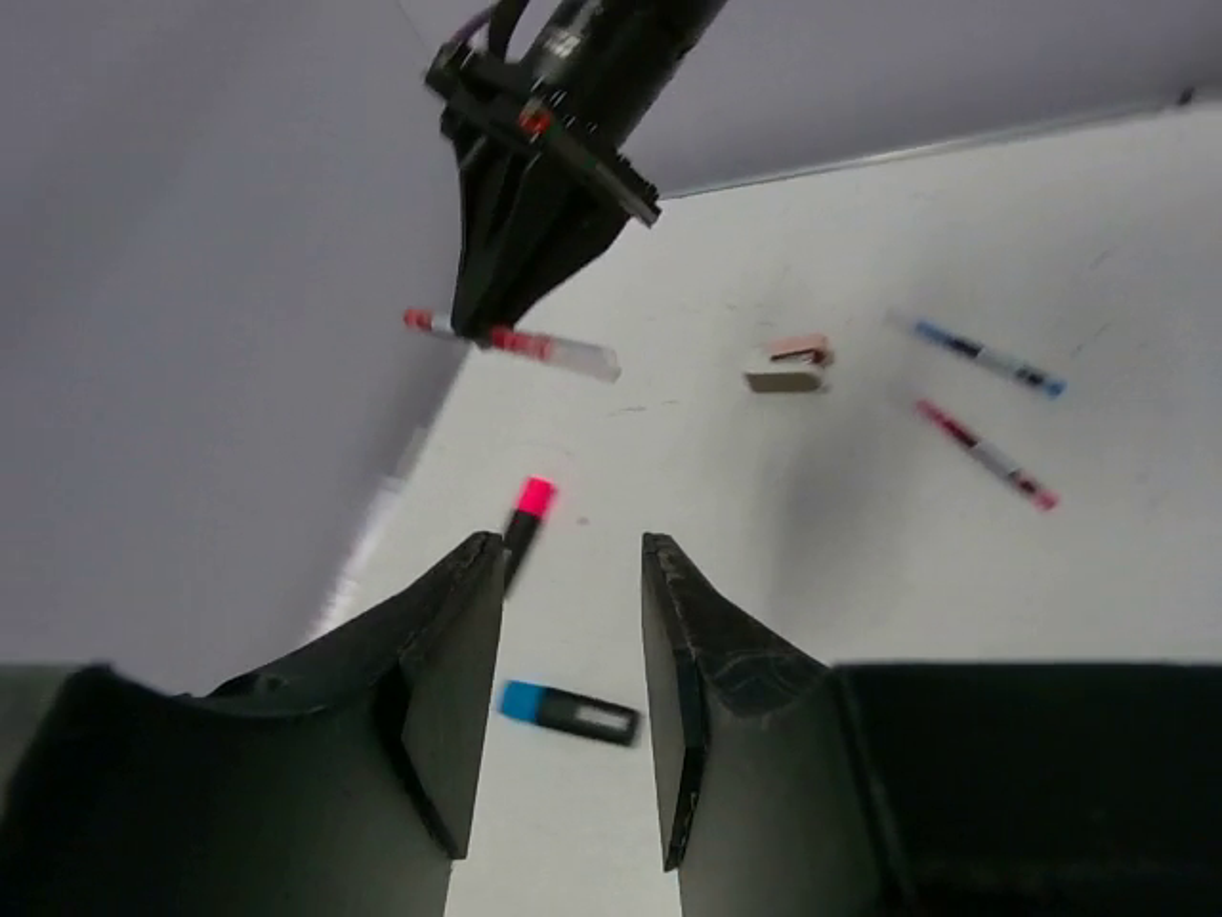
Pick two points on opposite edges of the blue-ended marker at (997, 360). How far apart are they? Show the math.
Physical size: about 13.6 cm
Edges: (894, 313), (1063, 391)
Size in the image = sqrt((1063 - 894)^2 + (391 - 313)^2) = 186 px
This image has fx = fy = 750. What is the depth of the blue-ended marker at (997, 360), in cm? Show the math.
Distance = focal length * physical size / size in the image = 750 * 13.6 / 186 = 54.8 cm
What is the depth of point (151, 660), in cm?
56.9
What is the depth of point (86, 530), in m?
0.527
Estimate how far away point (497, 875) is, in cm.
48.1
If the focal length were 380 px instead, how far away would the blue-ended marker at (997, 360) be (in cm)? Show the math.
Distance = focal length * physical size / size in the image = 380 * 13.6 / 186 = 27.8 cm
